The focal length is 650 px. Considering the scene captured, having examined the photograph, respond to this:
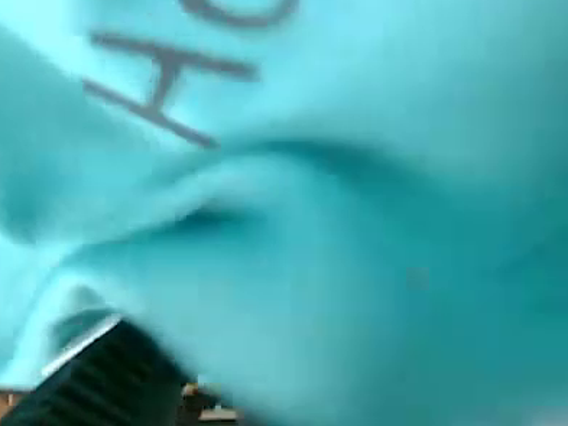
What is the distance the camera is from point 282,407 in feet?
0.34

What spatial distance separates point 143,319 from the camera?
112 millimetres

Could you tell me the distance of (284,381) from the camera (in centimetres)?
10.4

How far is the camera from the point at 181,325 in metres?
0.11

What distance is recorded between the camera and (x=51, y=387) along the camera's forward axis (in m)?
0.10
